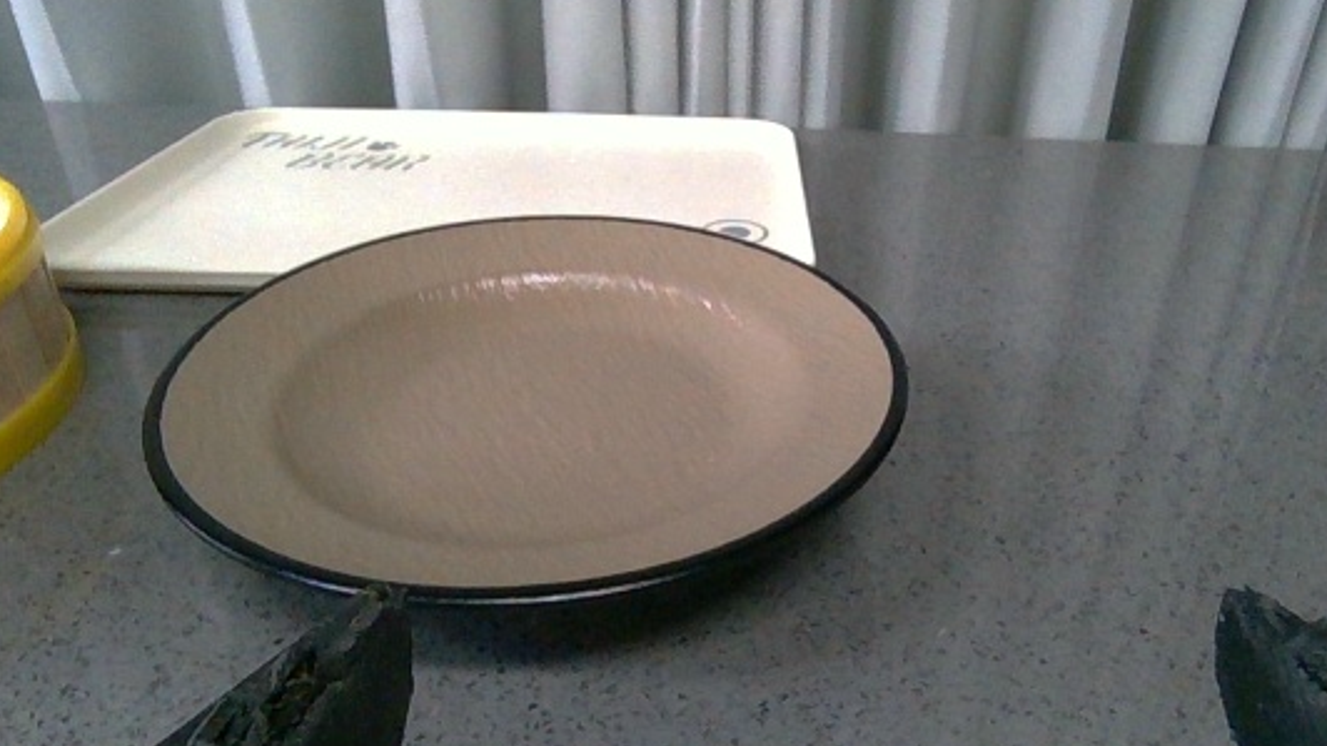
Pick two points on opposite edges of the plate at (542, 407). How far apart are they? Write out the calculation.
Real span ≈ 21.0 cm
Edges: (148, 410), (904, 410)
Span in the image = 904 − 148 = 756 px
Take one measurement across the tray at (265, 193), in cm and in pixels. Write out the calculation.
Real span ≈ 39.2 cm
Edges: (69, 208), (799, 173)
Span in the image = √((799 − 69)² + (208 − 173)²) = 731 px
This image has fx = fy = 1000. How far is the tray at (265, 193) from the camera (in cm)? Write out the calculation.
Distance from the camera = focal length × real span ÷ span in the image = 1000 × 39.2 ÷ 731 = 53.6 cm
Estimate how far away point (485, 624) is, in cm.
27.1
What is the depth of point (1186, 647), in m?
0.27
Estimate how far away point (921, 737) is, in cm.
24.1
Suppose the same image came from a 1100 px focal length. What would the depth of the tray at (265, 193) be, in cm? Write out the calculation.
Distance from the camera = focal length × real span ÷ span in the image = 1100 × 39.2 ÷ 731 = 59.0 cm
